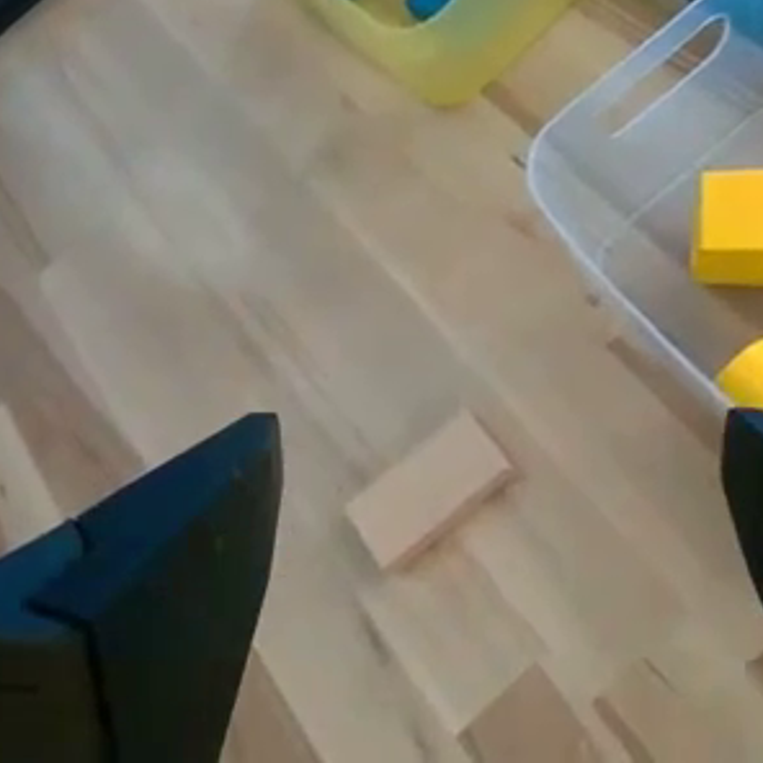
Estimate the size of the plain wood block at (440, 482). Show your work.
Actual size ~ 6.3 cm
Edges: (363, 544), (495, 440)
Size in pixels = sqrt((495 - 363)**2 + (544 - 440)**2) = 168 px
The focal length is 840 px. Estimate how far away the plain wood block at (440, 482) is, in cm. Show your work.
Depth = focal length * actual size / size in pixels = 840 * 6.3 / 168 = 31.5 cm
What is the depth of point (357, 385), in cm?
35.4
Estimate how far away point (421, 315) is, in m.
0.359
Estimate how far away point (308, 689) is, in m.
0.311
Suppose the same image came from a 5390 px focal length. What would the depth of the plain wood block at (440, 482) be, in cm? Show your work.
Depth = focal length * actual size / size in pixels = 5390 * 6.3 / 168 = 202.1 cm
